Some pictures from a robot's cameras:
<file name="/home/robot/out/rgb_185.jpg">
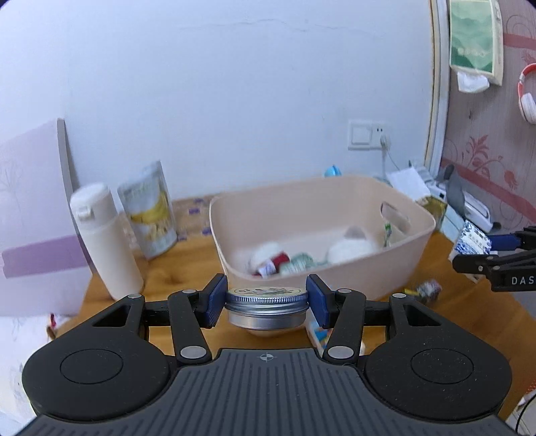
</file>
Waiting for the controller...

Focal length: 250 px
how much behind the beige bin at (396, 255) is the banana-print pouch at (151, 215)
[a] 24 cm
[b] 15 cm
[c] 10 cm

b

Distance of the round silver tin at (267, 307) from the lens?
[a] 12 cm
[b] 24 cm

a

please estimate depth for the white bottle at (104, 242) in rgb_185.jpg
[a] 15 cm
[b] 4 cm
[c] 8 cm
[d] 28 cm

d

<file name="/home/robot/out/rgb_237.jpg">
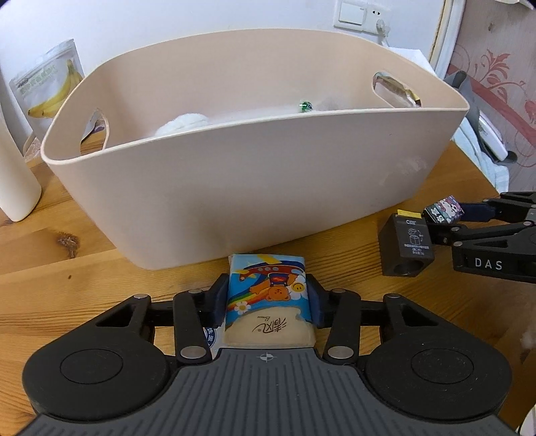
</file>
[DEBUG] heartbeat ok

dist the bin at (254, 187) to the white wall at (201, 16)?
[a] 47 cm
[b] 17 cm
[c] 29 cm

a

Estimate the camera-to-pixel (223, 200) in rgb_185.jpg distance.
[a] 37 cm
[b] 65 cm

a

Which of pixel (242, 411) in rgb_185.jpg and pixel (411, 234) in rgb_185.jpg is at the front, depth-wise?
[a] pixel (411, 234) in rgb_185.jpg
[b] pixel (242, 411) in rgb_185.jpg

b

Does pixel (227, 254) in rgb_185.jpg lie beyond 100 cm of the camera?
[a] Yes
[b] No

b

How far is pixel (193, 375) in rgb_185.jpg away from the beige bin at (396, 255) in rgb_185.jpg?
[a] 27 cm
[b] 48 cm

a

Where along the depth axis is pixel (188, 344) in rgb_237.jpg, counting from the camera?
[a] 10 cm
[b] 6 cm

b

